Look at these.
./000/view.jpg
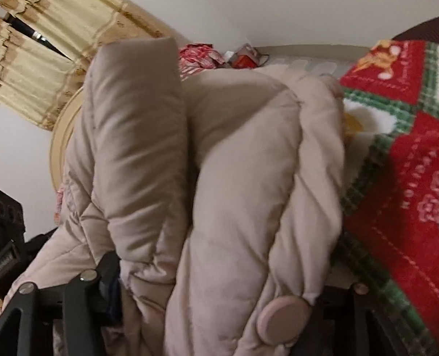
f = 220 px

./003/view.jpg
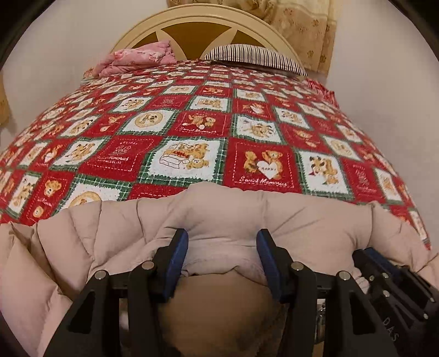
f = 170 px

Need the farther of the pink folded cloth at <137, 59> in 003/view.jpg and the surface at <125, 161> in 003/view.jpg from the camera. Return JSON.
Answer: {"estimate": "pink folded cloth at <137, 59> in 003/view.jpg"}
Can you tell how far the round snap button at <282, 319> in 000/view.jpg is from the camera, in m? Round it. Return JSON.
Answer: {"estimate_m": 0.05}
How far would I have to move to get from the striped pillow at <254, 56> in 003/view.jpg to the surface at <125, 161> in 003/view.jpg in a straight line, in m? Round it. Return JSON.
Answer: {"estimate_m": 1.04}
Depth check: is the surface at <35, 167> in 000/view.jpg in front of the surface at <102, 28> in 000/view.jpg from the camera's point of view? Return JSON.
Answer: {"estimate": false}
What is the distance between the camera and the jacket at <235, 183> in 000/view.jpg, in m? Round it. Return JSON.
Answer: {"estimate_m": 0.07}
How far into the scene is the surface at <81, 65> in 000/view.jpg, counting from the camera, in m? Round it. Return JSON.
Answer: {"estimate_m": 1.44}
